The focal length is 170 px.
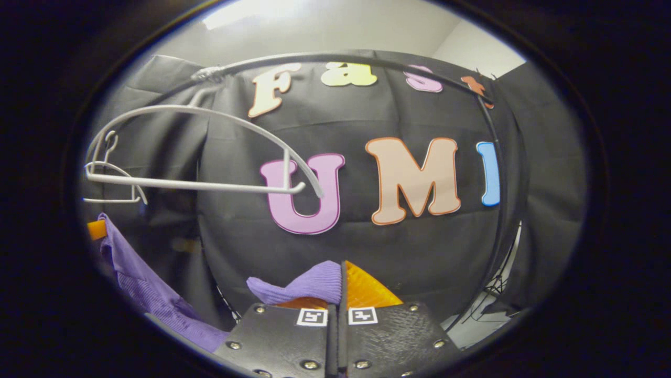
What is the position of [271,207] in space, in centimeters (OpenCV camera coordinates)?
(-22.1, 5.6, 53.1)

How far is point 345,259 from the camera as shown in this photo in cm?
50.1

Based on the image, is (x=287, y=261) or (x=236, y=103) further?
(x=236, y=103)

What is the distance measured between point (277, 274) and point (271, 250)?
0.347 ft

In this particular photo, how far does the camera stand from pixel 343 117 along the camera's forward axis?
528 mm

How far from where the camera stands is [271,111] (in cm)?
56.1

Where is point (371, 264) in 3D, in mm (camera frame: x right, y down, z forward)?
(112, 264, 495)

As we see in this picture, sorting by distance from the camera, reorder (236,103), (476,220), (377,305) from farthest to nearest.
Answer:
1. (236,103)
2. (476,220)
3. (377,305)

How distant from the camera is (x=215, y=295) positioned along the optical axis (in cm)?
43.3

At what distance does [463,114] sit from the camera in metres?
0.499

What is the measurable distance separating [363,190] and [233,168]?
1.560 ft

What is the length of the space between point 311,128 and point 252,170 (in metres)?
0.268

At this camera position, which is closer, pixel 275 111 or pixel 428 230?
pixel 428 230

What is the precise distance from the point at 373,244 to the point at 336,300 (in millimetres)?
447

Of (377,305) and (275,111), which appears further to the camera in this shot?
(275,111)

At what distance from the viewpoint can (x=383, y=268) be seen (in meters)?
0.491

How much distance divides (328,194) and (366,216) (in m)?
0.139

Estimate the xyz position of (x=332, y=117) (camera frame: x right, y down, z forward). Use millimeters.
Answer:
(-17, -300, 532)

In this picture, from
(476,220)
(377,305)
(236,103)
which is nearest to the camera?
(377,305)

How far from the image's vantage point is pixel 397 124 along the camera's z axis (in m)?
0.511

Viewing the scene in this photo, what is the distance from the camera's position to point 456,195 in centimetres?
48.2

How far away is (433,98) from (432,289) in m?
0.883

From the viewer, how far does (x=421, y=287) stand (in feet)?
1.549
